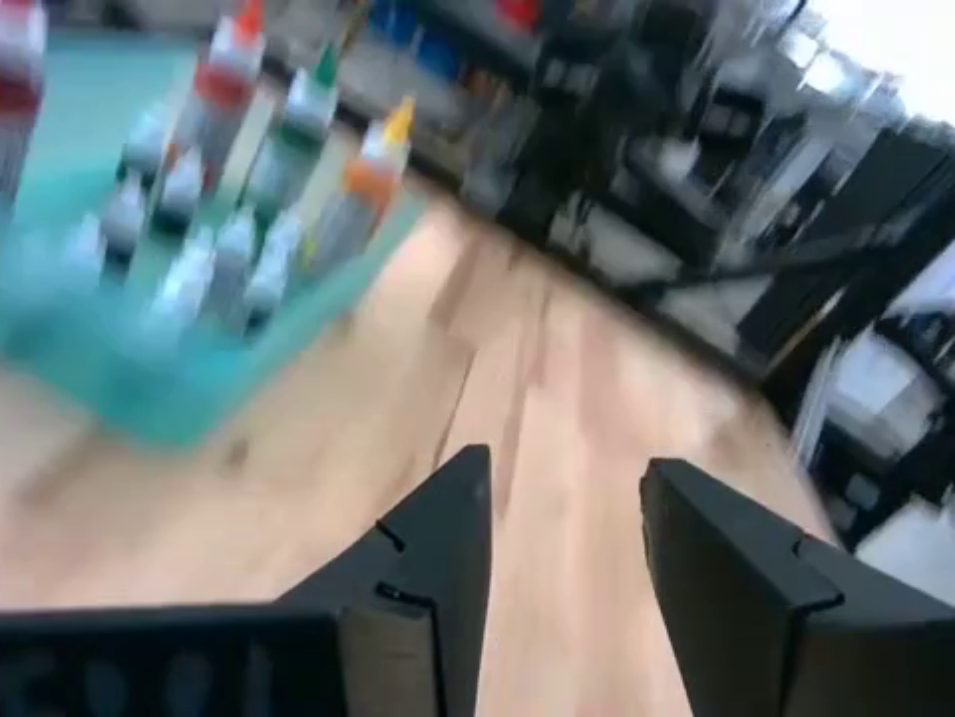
Image vertical correction to aim the jaws at the small bottle at (287, 158) = up
left or right from the fingertips to the small bottle at (287, 158) = left
the red bottle at (26, 32) relative offset (hand frame) = left: 20.6 cm, up: 9.3 cm and forward: 18.7 cm
the small bottle at (287, 158) forward offset from the jaw tips along the approach axis = 31.0 cm
